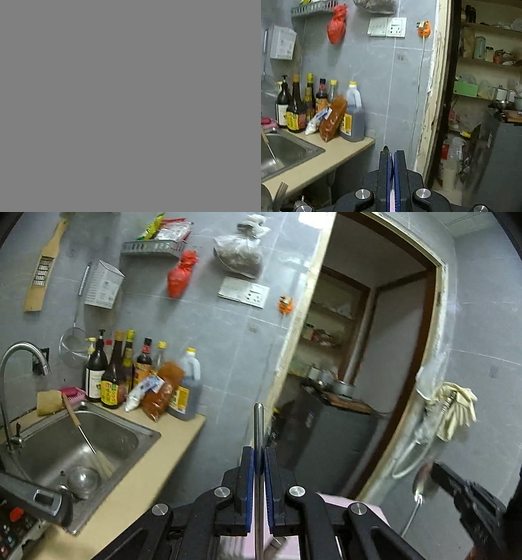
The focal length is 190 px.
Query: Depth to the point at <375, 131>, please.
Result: 835 millimeters.
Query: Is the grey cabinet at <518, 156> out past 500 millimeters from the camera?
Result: Yep.
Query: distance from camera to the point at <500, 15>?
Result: 1606 millimeters.
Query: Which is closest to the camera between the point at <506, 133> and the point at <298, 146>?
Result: The point at <298, 146>.
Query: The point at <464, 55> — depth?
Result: 1773 millimeters.
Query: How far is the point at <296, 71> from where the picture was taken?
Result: 949 millimeters.
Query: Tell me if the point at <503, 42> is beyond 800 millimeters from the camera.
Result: Yep.
